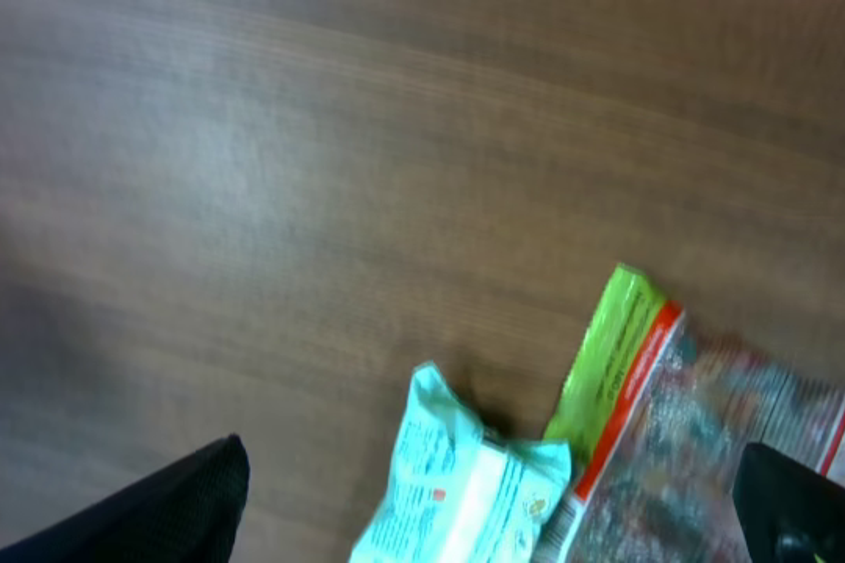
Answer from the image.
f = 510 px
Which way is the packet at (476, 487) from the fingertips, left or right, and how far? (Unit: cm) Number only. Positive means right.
-0.6

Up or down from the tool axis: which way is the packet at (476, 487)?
down

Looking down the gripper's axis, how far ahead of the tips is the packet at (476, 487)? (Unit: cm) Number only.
8.1

